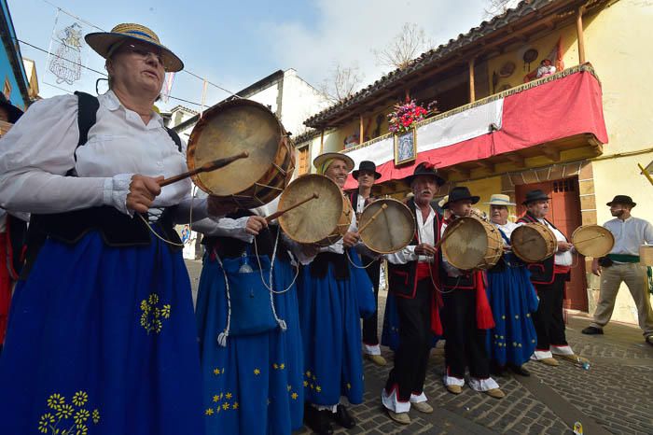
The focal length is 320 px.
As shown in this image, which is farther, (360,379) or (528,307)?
(528,307)

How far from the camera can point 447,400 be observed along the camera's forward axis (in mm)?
3121

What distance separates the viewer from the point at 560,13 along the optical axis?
282 inches

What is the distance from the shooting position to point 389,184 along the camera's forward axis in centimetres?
1084

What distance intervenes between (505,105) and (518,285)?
17.3 feet

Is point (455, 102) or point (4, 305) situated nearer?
point (4, 305)

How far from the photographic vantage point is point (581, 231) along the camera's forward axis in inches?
203

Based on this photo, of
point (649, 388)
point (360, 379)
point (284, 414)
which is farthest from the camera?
point (649, 388)

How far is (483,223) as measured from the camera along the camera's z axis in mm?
3104

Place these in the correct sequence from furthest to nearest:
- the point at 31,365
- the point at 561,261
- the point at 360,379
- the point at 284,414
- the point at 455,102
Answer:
the point at 455,102 → the point at 561,261 → the point at 360,379 → the point at 284,414 → the point at 31,365

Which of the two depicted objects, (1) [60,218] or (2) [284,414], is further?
(2) [284,414]

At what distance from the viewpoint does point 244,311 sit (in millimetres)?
1887

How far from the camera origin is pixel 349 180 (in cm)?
1199

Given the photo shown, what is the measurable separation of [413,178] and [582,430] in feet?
8.45

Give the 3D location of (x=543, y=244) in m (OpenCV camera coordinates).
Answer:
(2.62, 0.32, 3.85)

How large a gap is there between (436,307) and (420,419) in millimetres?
997

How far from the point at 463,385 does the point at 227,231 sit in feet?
10.3

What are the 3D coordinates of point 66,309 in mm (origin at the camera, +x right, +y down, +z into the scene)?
(-867, 307, 1062)

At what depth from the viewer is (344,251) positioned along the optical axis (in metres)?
2.73

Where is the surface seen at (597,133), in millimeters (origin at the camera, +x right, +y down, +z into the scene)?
(5427, -1672, 6371)

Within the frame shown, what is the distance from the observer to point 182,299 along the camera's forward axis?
1312 mm

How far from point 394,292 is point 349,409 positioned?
111 centimetres

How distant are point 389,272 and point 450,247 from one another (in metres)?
0.64
